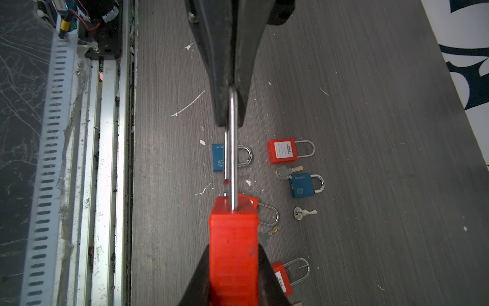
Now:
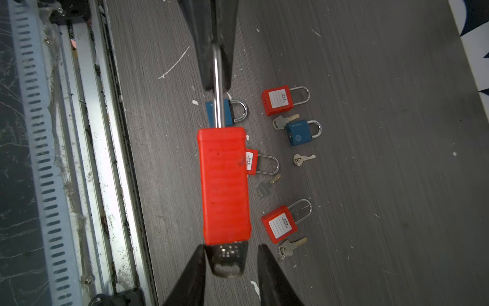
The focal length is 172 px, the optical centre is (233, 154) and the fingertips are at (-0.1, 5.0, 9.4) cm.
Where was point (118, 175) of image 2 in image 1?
[115, 204]
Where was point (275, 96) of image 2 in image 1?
[280, 147]
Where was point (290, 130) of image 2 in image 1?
[292, 182]
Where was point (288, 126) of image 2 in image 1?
[291, 178]
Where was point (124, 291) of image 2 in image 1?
out of view
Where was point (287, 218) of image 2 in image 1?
[282, 278]
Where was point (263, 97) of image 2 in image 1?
[269, 146]
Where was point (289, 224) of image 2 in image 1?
[284, 286]
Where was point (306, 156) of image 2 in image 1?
[307, 210]
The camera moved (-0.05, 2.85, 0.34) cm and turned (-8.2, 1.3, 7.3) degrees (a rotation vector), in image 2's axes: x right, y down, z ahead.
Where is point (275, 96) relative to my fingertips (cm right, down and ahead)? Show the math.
Same point in image 1: (280, 147)
Lens distortion: small, but non-square pixels can throw off triangulation
Depth ≈ 29.4 cm
Right of the camera ≈ 7.1 cm
Down from the camera ≈ -9.2 cm
Offset = (right, down, depth) − fingertips = (7.1, -9.2, 29.4) − (-0.1, 5.0, 9.4) = (7.2, -14.2, 20.0) cm
Between the fingers? no
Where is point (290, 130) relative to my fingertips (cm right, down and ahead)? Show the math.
Same point in image 1: (292, 182)
Lens distortion: small, but non-square pixels can throw off triangulation
Depth ≈ 29.9 cm
Right of the camera ≈ 9.8 cm
Down from the camera ≈ -3.8 cm
Offset = (right, down, depth) − fingertips = (9.8, -3.8, 29.9) − (-0.1, 5.0, 9.4) = (9.9, -8.8, 20.5) cm
Between the fingers? no
